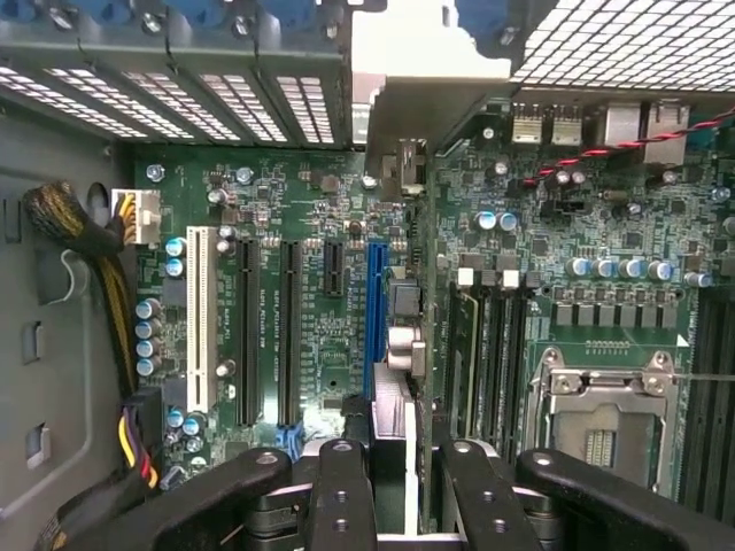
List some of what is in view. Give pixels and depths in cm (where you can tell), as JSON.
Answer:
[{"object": "gpu", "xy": [399, 344]}, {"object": "open CPU socket", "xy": [603, 419], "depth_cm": 22.3}]

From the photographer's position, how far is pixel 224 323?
0.712 feet

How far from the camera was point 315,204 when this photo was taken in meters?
0.214

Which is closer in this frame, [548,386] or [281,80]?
[281,80]

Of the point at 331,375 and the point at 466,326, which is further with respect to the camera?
the point at 331,375

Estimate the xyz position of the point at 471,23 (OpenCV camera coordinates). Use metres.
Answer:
(0.023, -0.056, 0.097)

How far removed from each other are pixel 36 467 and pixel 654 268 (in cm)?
27.3

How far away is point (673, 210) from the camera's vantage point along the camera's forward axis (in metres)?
0.218

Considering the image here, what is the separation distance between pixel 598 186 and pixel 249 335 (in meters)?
0.182

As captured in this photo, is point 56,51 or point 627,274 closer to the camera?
point 56,51

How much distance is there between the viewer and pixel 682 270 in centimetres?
22.0

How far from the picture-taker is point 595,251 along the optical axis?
21.9 cm

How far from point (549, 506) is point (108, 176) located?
211 mm

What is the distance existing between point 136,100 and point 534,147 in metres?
0.162

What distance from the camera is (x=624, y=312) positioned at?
0.215 metres

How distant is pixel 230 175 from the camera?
0.212 m

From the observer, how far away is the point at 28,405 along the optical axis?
15.8 centimetres

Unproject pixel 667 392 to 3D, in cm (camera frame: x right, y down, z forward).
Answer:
(15.0, 5.5, 22.2)
